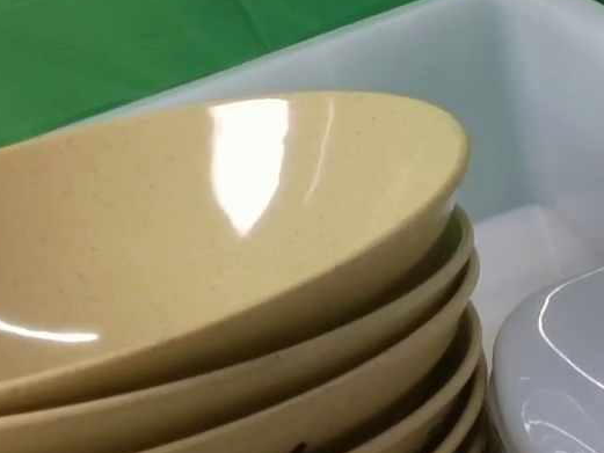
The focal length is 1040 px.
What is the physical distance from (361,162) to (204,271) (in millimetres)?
75

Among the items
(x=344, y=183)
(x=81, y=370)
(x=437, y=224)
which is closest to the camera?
(x=81, y=370)

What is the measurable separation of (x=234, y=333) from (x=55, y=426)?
0.039 m

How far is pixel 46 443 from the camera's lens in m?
0.217

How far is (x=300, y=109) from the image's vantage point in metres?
0.383

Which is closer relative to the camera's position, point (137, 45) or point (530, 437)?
point (530, 437)

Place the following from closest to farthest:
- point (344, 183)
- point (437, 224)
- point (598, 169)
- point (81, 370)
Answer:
point (81, 370)
point (437, 224)
point (344, 183)
point (598, 169)

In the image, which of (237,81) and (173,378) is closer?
(173,378)

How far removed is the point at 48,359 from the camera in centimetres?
37.0

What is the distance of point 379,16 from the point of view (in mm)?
635

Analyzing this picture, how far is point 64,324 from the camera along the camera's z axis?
0.384 metres

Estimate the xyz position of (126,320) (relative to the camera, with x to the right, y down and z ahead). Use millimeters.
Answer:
(-61, 34, 385)

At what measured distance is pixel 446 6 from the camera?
616mm

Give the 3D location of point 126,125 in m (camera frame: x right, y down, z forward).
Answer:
(-0.065, -0.038, 0.408)

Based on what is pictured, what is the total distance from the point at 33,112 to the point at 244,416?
1.500 feet

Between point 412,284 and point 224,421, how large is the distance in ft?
0.201

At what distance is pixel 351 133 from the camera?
36.2cm

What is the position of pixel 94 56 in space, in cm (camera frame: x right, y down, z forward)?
(-12.0, -10.0, 64.0)

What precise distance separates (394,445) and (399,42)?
404 mm

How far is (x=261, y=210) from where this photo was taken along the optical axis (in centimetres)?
38.7

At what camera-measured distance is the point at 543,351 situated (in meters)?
0.288

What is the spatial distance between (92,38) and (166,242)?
0.274 meters
